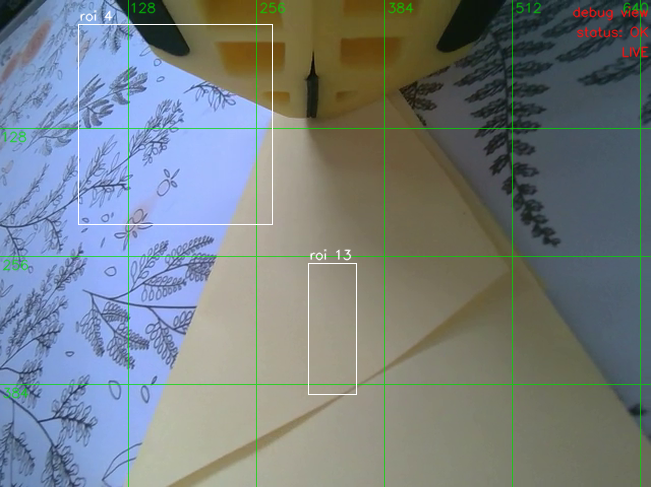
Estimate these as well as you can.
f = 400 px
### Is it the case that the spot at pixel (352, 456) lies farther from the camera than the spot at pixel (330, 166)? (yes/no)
no

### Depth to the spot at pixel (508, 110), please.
about 6.7 cm

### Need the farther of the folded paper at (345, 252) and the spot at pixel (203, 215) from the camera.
the spot at pixel (203, 215)

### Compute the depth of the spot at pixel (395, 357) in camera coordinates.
about 6.4 cm

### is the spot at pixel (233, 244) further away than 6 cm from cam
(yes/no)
yes

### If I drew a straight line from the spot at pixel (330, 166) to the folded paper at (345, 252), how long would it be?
about 2.0 cm

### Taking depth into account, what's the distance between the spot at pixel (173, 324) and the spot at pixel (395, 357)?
about 5.9 cm

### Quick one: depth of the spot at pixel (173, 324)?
about 9.7 cm

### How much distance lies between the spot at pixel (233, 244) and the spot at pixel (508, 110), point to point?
about 6.3 cm

